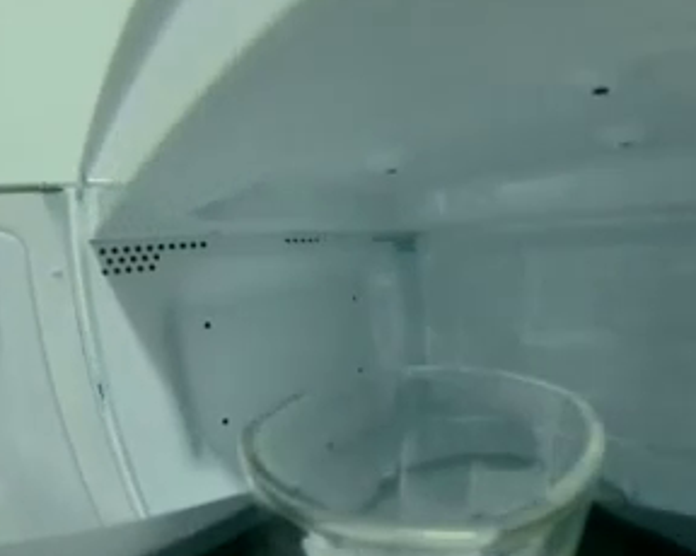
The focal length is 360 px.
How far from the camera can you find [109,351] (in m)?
0.176

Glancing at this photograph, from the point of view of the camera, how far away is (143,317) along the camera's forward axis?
186 mm

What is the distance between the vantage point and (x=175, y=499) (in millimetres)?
191

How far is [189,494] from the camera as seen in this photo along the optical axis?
197 millimetres

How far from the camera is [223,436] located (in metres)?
0.217

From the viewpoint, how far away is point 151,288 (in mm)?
190

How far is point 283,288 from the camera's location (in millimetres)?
255

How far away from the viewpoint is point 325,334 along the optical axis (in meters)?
0.284

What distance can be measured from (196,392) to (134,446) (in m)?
0.046

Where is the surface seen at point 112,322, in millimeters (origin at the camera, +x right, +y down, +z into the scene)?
(-120, 20, 176)

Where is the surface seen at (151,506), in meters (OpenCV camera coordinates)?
(-0.120, 0.127, 0.183)

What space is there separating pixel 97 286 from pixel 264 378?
0.382 ft

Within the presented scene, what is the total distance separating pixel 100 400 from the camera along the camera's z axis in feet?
0.576

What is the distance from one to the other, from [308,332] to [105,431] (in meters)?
0.146

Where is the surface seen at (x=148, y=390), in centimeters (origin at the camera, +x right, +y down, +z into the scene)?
(-10.9, 5.8, 18.7)

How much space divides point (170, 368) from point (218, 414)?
0.043 m
